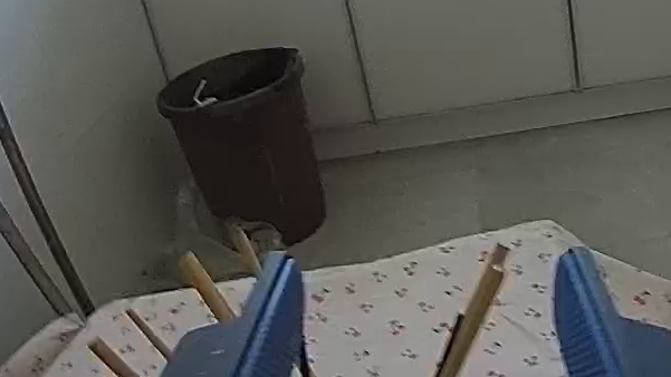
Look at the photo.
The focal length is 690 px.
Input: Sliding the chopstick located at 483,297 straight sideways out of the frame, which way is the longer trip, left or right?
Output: Left.
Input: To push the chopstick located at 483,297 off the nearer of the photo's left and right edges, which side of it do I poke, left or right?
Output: Left.
